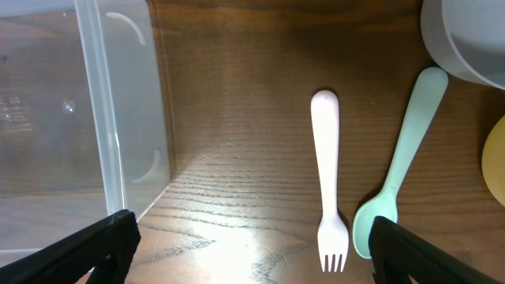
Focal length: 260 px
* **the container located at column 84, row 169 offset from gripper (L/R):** left 155mm
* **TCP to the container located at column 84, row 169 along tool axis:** 131mm
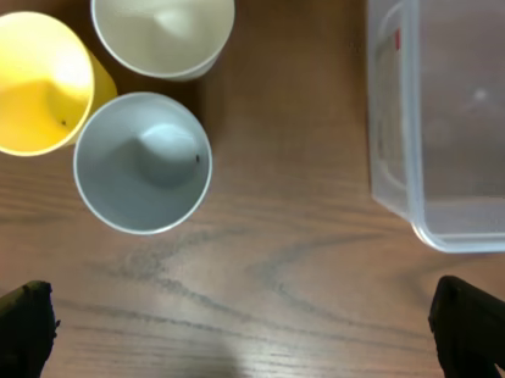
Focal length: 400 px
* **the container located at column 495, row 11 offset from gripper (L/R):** right 201mm
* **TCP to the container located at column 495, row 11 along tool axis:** 251mm
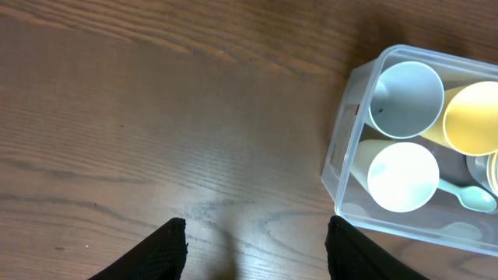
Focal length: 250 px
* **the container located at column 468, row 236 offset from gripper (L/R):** right 250mm
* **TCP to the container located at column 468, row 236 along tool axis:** 140mm
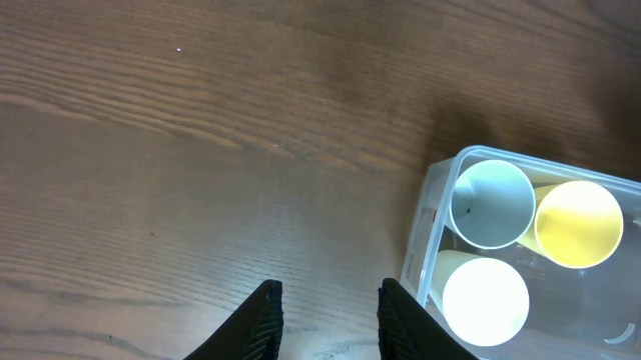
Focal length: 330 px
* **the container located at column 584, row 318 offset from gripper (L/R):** right 308mm
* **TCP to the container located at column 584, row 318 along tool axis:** 198mm
